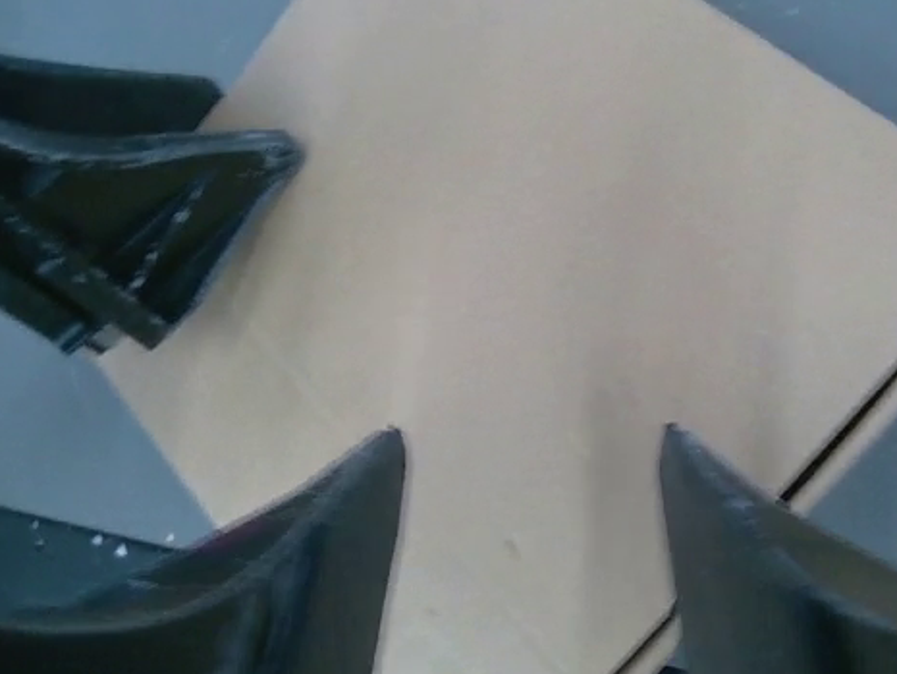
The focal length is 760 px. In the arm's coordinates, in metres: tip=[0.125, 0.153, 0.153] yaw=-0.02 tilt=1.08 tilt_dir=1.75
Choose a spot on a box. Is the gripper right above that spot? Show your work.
Box: at (579, 221)
Where the gripper would land: (630, 455)
Offset right in the image: about -0.014 m
Offset up in the image: about 0.073 m
Image right, in the arm's axes = (cos(yaw), sin(yaw)) = (cos(-0.02), sin(-0.02)) = (1.000, -0.020)
Image up, in the arm's axes = (-sin(yaw), cos(yaw)) = (0.020, 1.000)
Move = offset right * image right + offset up * image up = -0.014 * (1.000, -0.020) + 0.073 * (0.020, 1.000) = (-0.013, 0.073) m
Goal = tip + move = (0.125, 0.153) + (-0.013, 0.073) = (0.112, 0.226) m
Length of the move = sqrt((-0.013)^2 + 0.073^2) = 0.074 m
Lined up (within 0.02 m)? 0.074 >= 0.02, so no
